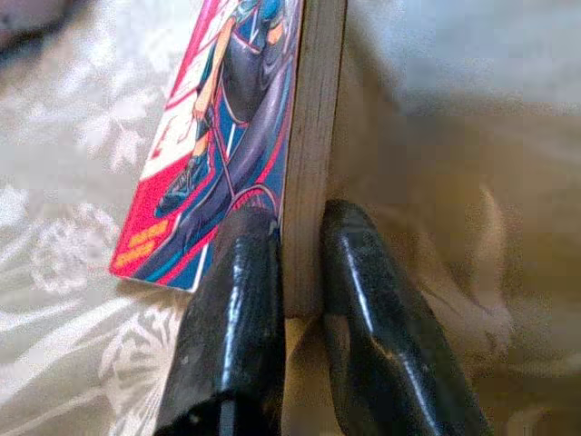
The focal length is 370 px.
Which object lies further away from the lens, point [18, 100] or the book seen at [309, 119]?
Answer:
Point [18, 100].
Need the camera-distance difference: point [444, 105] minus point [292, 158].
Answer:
Around 0.059 m.
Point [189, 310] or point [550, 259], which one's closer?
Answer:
Point [189, 310].
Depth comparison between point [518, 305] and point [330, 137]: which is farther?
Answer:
Point [518, 305].
